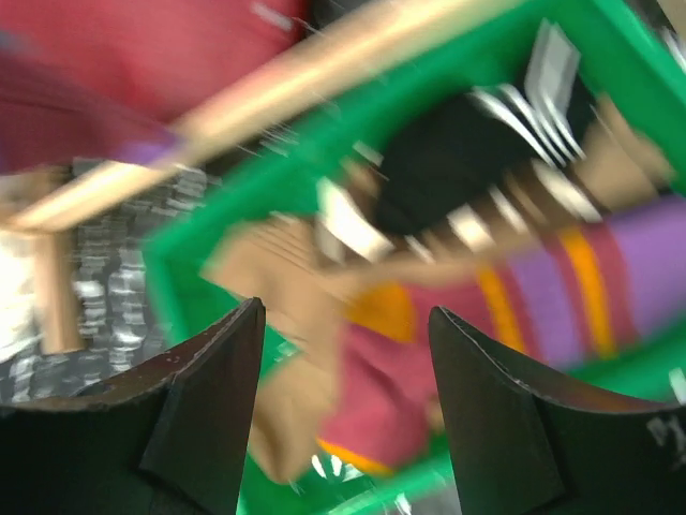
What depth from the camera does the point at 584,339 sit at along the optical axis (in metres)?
0.24

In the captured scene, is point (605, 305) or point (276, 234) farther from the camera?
point (276, 234)

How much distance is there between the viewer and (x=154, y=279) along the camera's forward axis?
331 millimetres

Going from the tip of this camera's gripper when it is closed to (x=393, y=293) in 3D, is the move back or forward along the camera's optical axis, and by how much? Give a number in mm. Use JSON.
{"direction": "forward", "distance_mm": 118}

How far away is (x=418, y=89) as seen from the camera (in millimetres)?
305

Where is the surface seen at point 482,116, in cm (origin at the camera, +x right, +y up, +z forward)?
(9.4, 10.1, 29.1)

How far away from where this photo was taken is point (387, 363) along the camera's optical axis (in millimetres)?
257

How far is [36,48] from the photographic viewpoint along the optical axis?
13.51 inches

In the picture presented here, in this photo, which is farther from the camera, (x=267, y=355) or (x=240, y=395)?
(x=267, y=355)

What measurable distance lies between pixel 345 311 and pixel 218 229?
136 millimetres

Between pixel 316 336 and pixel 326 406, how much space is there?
5.1 centimetres

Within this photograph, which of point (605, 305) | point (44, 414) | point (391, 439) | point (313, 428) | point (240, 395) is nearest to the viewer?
point (44, 414)

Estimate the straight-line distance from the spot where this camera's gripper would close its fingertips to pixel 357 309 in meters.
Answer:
0.12

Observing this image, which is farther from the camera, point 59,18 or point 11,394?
point 11,394

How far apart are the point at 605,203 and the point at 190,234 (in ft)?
0.97

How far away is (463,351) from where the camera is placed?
0.10 meters

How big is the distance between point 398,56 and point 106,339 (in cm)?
37.9

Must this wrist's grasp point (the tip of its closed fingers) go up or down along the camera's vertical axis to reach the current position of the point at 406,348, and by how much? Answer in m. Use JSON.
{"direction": "down", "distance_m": 0.033}

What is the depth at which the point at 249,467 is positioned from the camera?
0.989 feet

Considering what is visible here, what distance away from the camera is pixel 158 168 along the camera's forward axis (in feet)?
1.32

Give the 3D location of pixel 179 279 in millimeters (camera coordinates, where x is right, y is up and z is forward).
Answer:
(-138, -14, 343)

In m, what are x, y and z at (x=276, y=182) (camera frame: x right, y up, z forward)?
(-0.056, 0.062, 0.329)

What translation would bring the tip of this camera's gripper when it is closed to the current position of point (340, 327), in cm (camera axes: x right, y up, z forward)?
(-0.3, -2.5, 13.7)

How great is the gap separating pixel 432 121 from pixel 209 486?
27.7 centimetres

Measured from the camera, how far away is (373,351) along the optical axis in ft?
0.83

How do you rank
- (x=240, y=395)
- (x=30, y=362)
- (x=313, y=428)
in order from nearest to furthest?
(x=240, y=395)
(x=313, y=428)
(x=30, y=362)

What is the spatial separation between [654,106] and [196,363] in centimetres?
28.7
